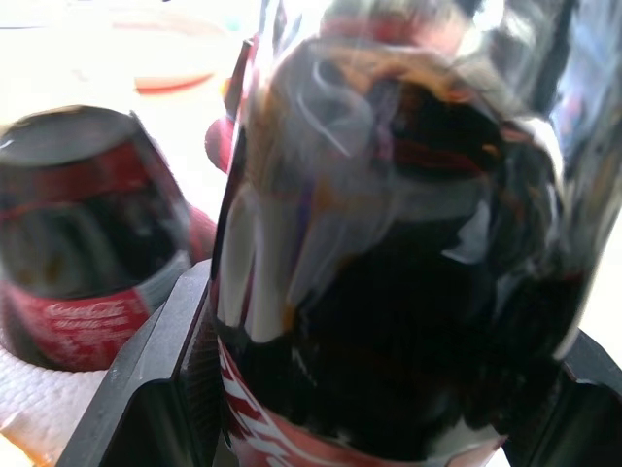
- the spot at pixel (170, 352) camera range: 63 mm
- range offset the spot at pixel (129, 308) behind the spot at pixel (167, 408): 20 mm
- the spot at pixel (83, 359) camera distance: 85 mm
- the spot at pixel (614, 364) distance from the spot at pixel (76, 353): 105 mm
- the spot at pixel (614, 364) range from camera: 63 mm
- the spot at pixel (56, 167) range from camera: 71 mm
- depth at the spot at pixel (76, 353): 84 mm
